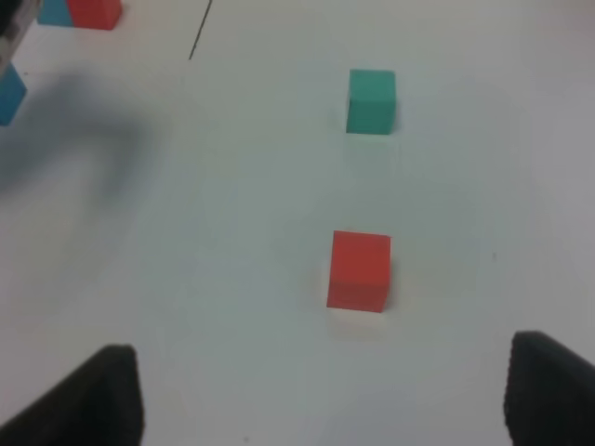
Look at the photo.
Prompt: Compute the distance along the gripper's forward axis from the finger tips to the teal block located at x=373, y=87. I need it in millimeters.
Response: 407 millimeters.

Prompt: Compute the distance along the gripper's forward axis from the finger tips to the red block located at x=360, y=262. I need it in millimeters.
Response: 240 millimeters.

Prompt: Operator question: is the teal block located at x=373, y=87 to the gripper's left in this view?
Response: No.

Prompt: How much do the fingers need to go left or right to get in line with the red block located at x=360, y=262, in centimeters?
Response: Right by 4.6 centimeters.

